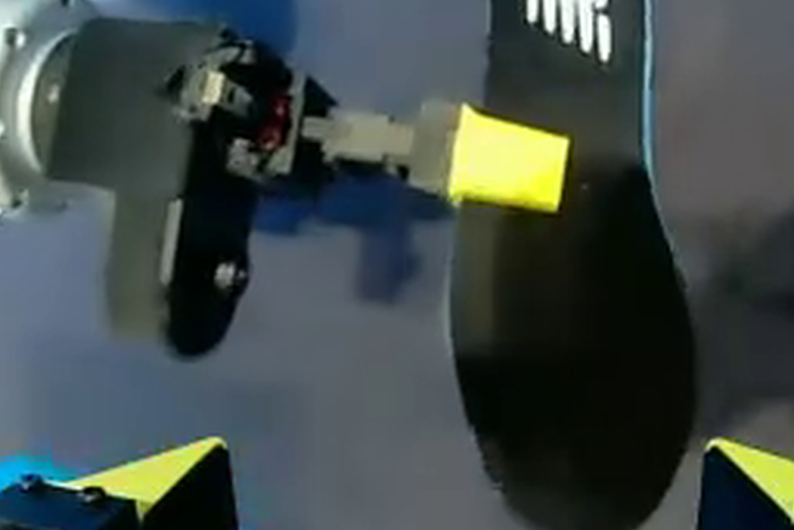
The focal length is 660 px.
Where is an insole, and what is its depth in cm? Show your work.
Position in the image: (569, 218)
Edge pixels: (458, 224), (652, 199)
Size in pixels = √((652 − 458)² + (224 − 199)²) = 196 px
True size ≈ 6.6 cm
Distance = focal length × true size / size in pixels = 660 × 6.6 / 196 = 22.2 cm
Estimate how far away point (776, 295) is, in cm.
38.4
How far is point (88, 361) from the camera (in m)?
0.542
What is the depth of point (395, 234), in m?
0.463
